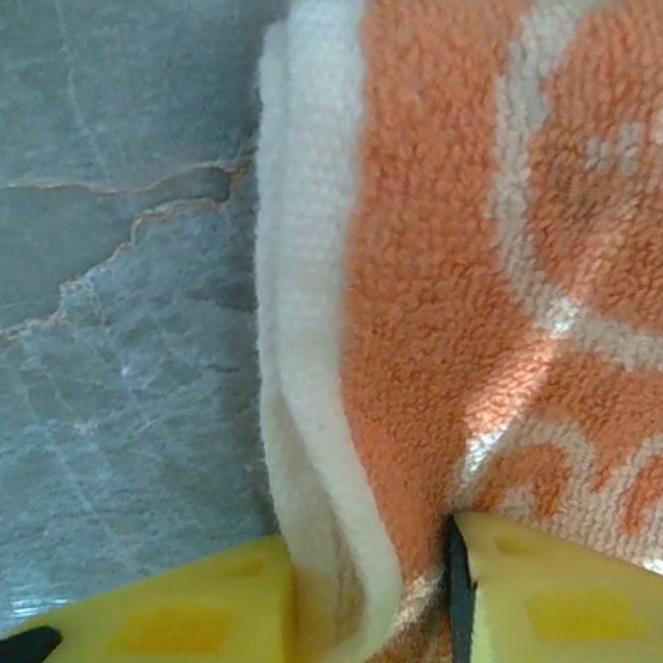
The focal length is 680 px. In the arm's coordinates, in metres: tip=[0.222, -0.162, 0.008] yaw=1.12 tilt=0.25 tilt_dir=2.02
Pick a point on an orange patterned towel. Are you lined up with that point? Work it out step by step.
Orange patterned towel: pixel (591, 249)
Spot straight below the gripper: (377, 547)
Offset right in the picture ≈ 0.025 m
Offset up in the picture ≈ 0.042 m
Picture right, in the arm's axes = (cos(yaw), sin(yaw)) = (cos(1.12), sin(1.12)) = (0.436, 0.900)
Picture up, in the arm's axes = (-sin(yaw), cos(yaw)) = (-0.900, 0.436)
Move = offset right × picture right + offset up × picture up = 0.025 × (0.436, 0.900) + 0.042 × (-0.900, 0.436) = (-0.027, 0.041) m
Goal = tip + move = (0.222, -0.162) + (-0.027, 0.041) = (0.195, -0.121) m
Distance to move = √((-0.027)² + 0.041²) = 0.049 m
Lined up (within 0.02 m)? 0.049 ≥ 0.02, so no
